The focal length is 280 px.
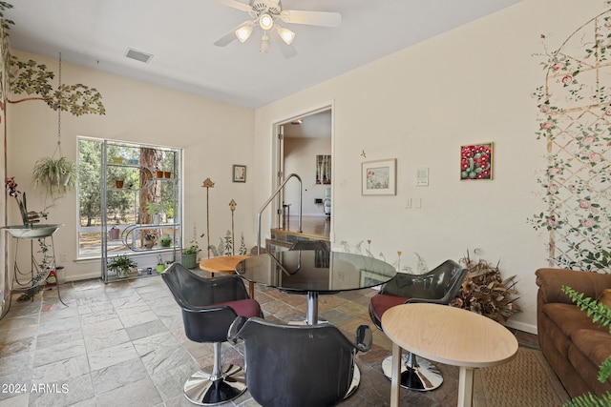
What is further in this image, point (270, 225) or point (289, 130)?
point (289, 130)

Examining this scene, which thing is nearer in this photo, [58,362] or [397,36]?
[58,362]

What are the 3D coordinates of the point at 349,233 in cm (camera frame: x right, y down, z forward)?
(64, 43, 404)

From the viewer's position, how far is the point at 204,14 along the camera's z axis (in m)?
2.76

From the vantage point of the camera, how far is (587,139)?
2.28m

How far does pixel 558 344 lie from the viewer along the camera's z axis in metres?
1.78

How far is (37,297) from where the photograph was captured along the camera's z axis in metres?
3.37

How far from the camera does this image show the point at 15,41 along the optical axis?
129 inches

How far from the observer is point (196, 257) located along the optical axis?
16.3ft

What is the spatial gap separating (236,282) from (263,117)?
4.19 meters

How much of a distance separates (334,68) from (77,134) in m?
3.75

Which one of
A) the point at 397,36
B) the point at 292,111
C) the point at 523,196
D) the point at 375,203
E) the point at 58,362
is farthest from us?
the point at 292,111

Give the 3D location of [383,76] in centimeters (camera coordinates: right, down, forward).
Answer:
(101, -165, 362)

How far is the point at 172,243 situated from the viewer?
487 cm

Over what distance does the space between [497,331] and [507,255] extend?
1.68m

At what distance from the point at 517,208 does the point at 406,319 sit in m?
1.93

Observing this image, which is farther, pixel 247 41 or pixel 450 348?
pixel 247 41

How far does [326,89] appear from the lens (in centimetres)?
435

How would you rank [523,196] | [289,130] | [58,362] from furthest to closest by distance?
[289,130] > [523,196] > [58,362]

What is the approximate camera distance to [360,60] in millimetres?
3689

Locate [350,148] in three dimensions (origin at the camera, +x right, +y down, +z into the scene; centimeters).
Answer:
(66, -80, 403)

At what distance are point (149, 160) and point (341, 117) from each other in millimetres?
3247

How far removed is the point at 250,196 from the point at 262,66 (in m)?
2.74
